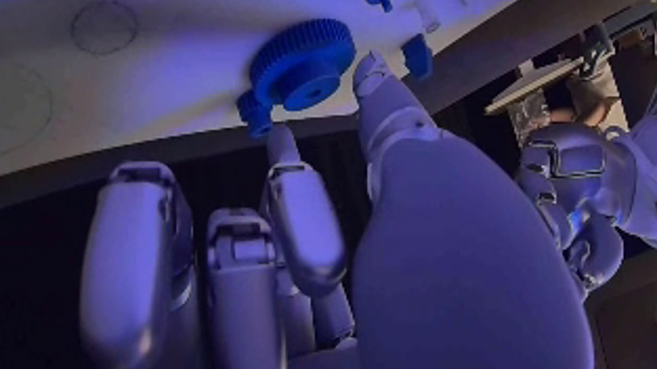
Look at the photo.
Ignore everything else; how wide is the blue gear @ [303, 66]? 2.2 in
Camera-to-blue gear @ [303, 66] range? 5.4 in
